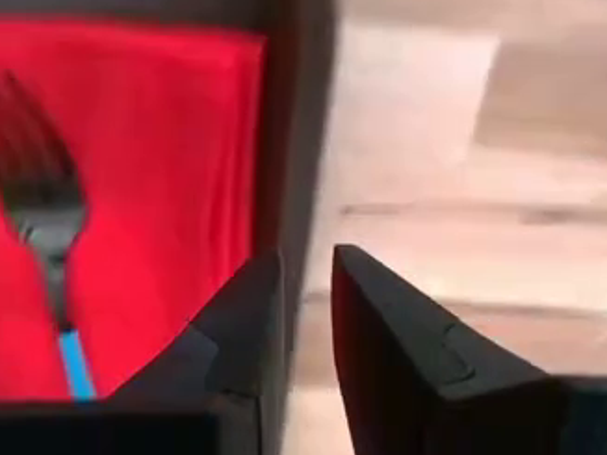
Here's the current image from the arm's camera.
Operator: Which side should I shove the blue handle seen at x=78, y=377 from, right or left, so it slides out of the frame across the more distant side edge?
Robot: left
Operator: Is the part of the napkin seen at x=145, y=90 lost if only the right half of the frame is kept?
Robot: yes
